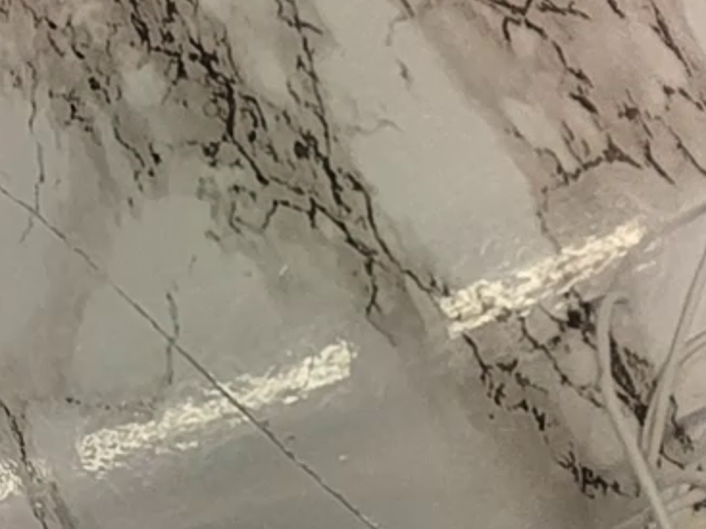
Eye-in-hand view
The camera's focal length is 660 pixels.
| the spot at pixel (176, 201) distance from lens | 11.7 cm |
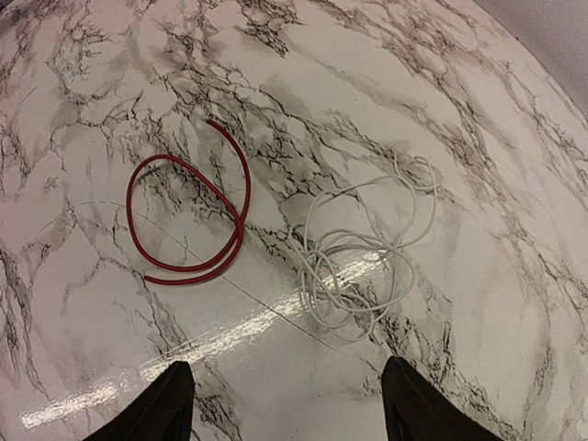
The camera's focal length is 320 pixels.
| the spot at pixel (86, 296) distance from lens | 18.9 cm |
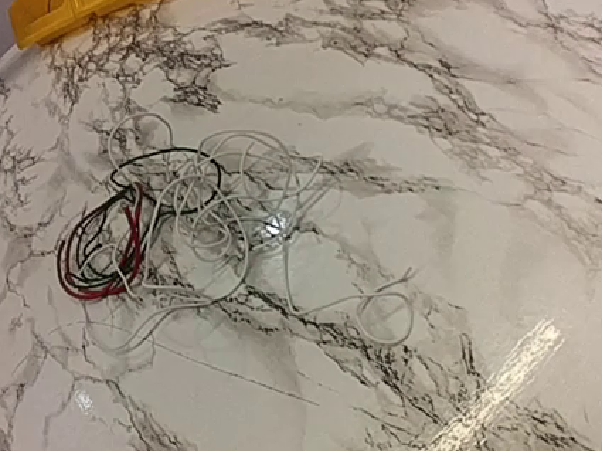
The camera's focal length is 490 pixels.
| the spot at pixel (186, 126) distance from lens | 38.2 cm |
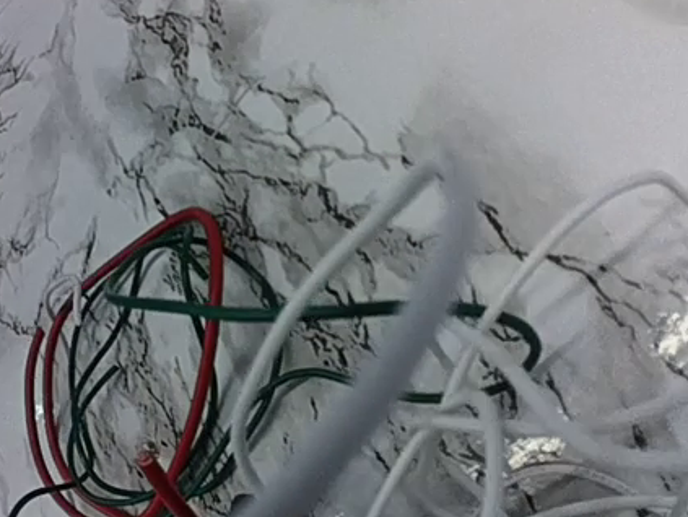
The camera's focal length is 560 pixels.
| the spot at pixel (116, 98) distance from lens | 18.7 cm |
